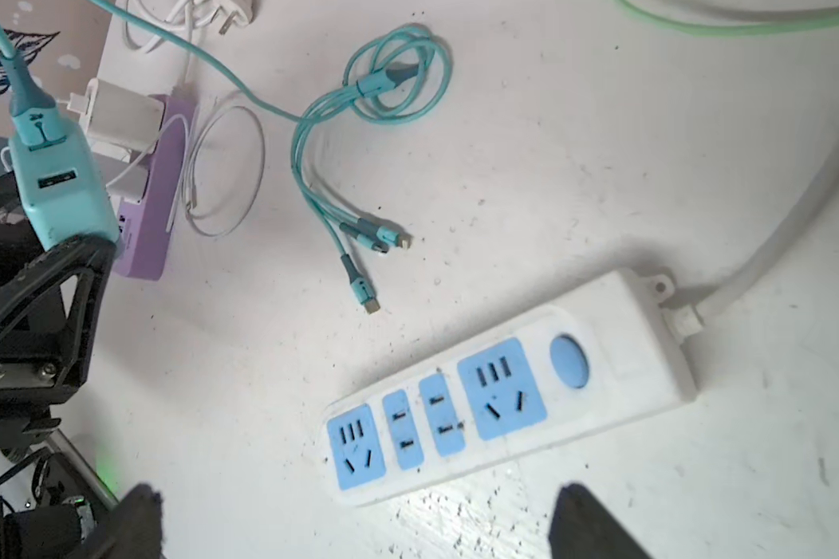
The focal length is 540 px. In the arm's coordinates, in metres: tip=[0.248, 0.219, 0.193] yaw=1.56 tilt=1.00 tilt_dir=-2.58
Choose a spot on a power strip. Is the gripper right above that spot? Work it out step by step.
Power strip: pixel (581, 365)
Spot straight below the gripper: (630, 437)
Error right in the picture ≈ -0.006 m
Error up in the picture ≈ 0.027 m
Picture right, in the arm's axes = (cos(yaw), sin(yaw)) = (cos(1.56), sin(1.56)) = (0.011, 1.000)
Picture up, in the arm's axes = (-sin(yaw), cos(yaw)) = (-1.000, 0.011)
Move = error right * picture right + error up * picture up = -0.006 * (0.011, 1.000) + 0.027 * (-1.000, 0.011) = (-0.027, -0.006) m
New position = tip + move = (0.248, 0.219) + (-0.027, -0.006) = (0.221, 0.213) m
Distance to move = sqrt((-0.027)^2 + (-0.006)^2) = 0.028 m
Lined up (within 0.02 m)? 0.028 >= 0.02, so no
